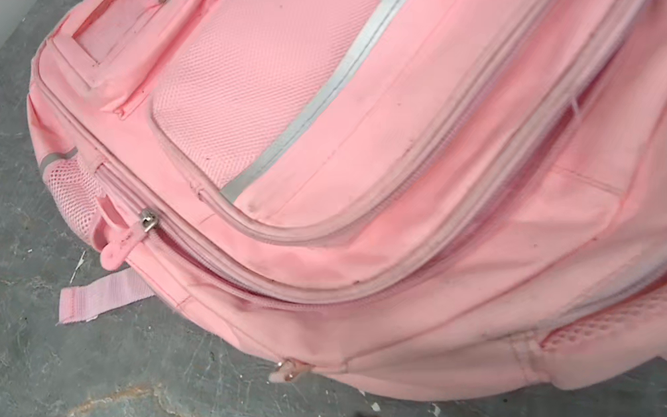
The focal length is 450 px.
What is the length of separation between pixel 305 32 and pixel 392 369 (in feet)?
0.502

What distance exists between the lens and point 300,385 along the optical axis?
0.256 metres

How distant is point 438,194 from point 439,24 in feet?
0.230

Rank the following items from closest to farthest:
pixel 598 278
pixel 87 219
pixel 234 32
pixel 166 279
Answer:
pixel 598 278, pixel 166 279, pixel 234 32, pixel 87 219

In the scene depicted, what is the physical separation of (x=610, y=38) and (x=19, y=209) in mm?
418

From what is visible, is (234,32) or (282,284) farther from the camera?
(234,32)

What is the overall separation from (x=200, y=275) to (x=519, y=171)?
14.2cm

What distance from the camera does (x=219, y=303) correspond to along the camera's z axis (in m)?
0.206

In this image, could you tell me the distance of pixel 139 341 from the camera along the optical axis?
28.0cm

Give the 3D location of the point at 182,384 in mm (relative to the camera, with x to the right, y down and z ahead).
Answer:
(-93, 101, 264)

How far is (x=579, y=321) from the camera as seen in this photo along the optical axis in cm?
19.9

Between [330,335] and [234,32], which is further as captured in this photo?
[234,32]

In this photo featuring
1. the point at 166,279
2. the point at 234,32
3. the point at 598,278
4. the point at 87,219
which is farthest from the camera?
the point at 87,219

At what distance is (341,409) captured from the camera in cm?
24.9

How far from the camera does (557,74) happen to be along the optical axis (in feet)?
0.641

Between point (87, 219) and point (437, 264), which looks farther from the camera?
point (87, 219)

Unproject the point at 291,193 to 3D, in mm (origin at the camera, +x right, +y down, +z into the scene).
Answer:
(-20, -6, 202)

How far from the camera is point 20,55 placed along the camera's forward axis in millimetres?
459

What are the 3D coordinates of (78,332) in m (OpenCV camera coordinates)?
(-0.182, 0.085, 0.289)

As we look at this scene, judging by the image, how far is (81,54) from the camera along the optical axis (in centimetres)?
30.1

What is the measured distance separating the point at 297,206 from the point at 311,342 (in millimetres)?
54

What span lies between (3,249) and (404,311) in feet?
1.130

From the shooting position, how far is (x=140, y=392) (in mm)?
265
